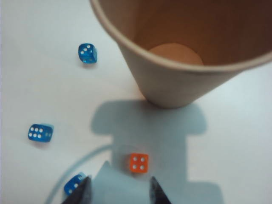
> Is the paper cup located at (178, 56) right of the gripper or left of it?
Right, as far as I can tell.
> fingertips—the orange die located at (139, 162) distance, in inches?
It's 1.2 inches.
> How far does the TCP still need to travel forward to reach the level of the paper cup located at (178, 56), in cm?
8.5 centimeters or so.
